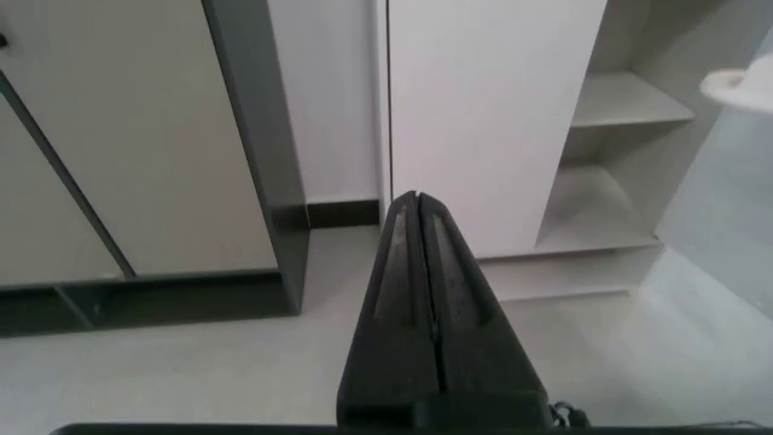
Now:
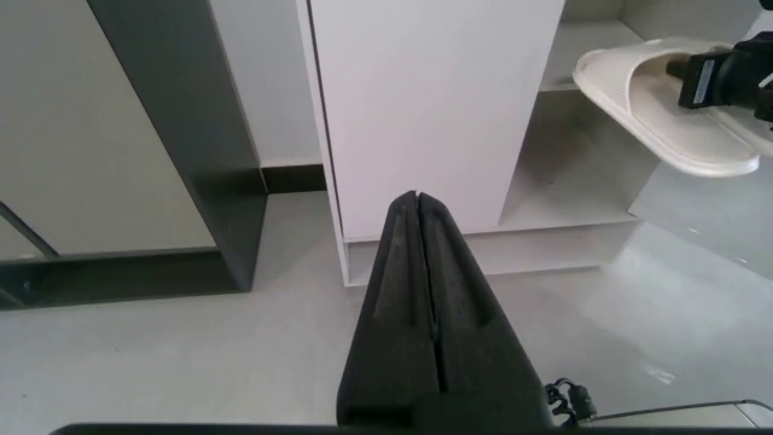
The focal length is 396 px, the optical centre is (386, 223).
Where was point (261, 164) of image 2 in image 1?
[307, 201]
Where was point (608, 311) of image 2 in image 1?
[640, 331]
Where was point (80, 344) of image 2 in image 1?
[143, 363]
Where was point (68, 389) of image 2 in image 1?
[133, 404]
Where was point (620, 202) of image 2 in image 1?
[643, 227]
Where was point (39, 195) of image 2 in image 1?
[134, 217]
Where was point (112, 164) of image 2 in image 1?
[202, 190]
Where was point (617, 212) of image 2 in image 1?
[641, 235]
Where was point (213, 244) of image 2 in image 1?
[275, 266]
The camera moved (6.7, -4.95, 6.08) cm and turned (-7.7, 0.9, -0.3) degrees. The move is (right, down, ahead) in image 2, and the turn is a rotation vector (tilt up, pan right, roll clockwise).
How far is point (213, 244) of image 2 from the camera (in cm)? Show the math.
In image 1: (275, 266)
Lens distortion: small
Without the rotation = (275, 266) rotated by (7.7, -0.9, 0.3) degrees = (269, 212)
Shift in x = 269 − 213 = 56 px
Pixels from centre = 269 − 386 = -117 px
Depth = (focal length × move right − pixels from centre × move ahead) ÷ shift = (396 × 6.7 − (-117) × 6.08) ÷ 56 = (2653.2 − (-711.36)) ÷ 56 = 3364.56 ÷ 56 = 60.1 cm
